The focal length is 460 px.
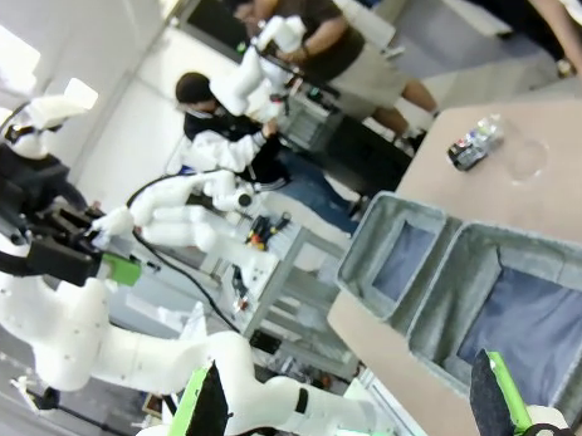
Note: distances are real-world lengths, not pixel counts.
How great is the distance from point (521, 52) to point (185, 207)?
7.218ft

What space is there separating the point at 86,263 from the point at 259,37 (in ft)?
6.156

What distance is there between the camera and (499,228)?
580 mm

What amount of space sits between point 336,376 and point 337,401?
1447mm

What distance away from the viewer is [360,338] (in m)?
0.923

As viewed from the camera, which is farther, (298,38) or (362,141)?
(362,141)

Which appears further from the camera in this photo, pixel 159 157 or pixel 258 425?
pixel 159 157

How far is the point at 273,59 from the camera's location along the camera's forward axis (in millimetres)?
2123

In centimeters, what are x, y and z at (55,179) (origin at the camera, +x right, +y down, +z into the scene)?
(-21.6, -3.8, 38.6)

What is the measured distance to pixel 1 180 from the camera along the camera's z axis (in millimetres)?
364

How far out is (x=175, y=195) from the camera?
2.184m

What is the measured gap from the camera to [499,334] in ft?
1.921

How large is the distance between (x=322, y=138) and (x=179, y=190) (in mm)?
834

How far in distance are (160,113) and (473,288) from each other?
615.0cm

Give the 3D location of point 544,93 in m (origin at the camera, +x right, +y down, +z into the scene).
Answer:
(1.327, -0.684, 2.128)

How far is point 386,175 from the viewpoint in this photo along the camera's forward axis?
8.365 feet

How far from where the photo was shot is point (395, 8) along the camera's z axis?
16.818 feet

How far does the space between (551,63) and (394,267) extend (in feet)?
6.574

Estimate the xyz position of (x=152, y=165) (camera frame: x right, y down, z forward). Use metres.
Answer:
(-1.903, -0.738, 6.146)

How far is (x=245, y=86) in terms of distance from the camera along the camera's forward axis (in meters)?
2.095

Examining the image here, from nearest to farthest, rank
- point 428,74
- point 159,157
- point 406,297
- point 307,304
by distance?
point 406,297 → point 307,304 → point 428,74 → point 159,157

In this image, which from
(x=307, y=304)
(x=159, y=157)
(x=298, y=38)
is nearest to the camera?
(x=298, y=38)
